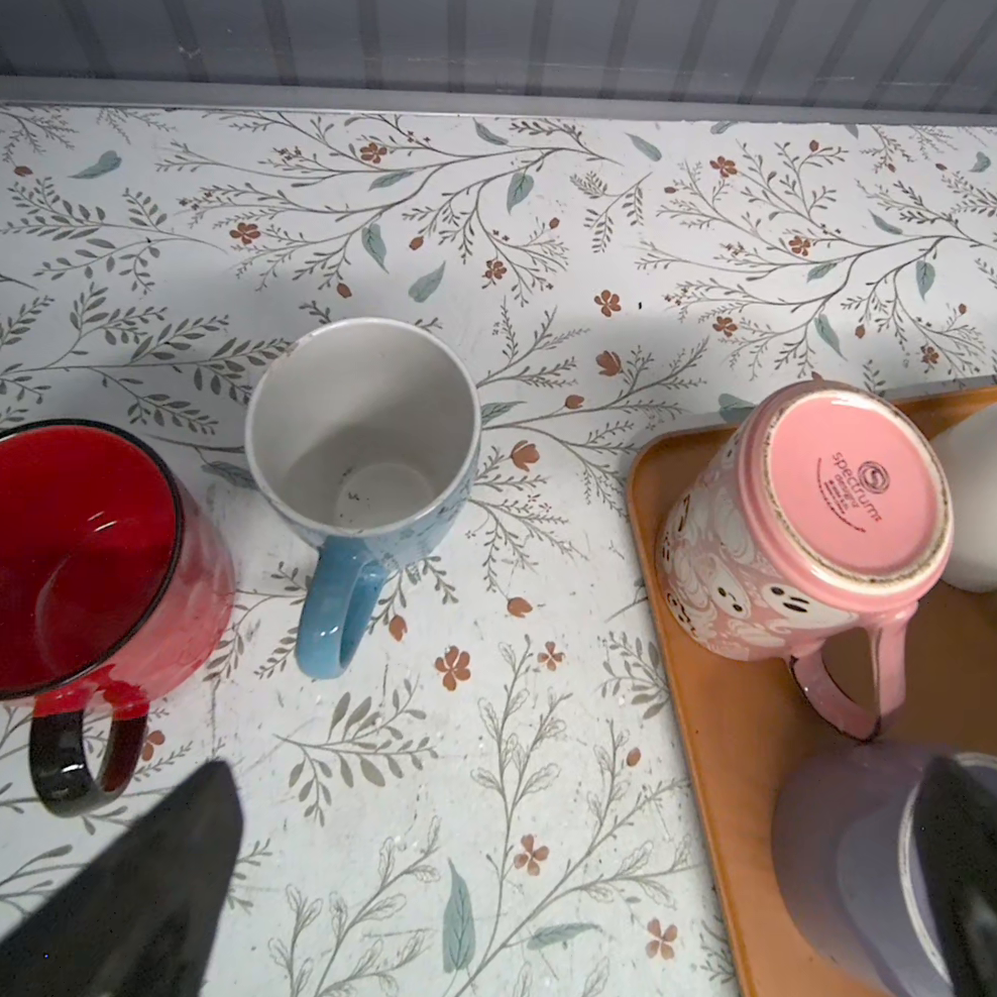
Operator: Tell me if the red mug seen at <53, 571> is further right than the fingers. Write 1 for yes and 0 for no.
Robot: 0
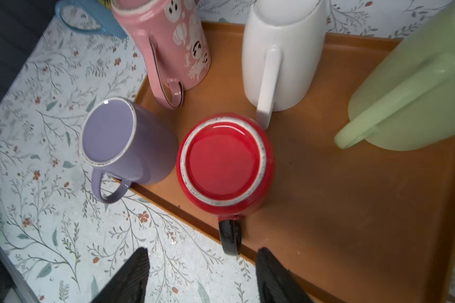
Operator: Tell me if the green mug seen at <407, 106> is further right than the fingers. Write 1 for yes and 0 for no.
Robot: 1
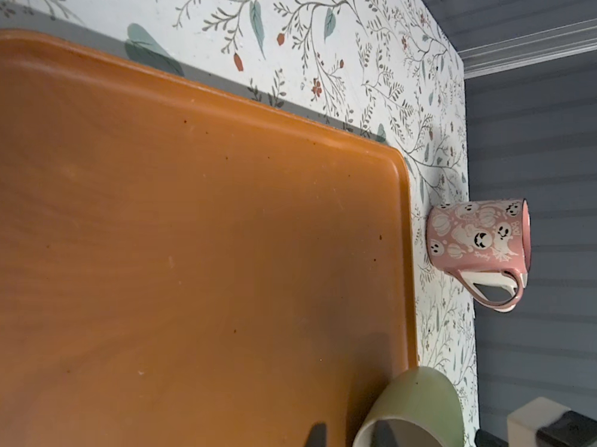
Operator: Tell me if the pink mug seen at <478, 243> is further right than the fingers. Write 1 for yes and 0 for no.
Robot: 1
